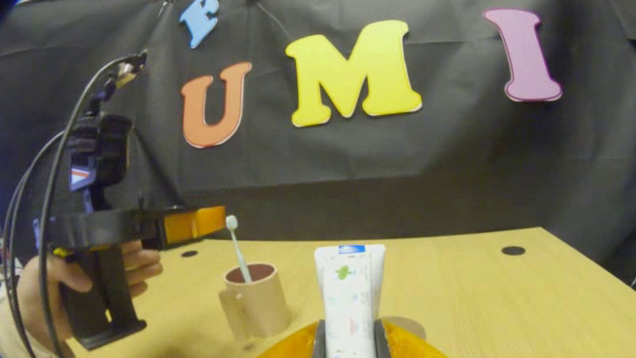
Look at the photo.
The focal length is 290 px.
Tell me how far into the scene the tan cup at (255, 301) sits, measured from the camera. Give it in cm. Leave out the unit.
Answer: 31
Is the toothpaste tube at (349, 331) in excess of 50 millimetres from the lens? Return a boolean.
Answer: True
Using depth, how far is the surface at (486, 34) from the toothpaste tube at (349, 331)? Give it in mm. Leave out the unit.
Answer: 767
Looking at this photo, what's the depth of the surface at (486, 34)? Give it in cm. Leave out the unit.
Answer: 53
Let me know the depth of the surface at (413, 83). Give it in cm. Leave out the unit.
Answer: 64
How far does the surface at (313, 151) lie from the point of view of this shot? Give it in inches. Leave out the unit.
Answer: 29
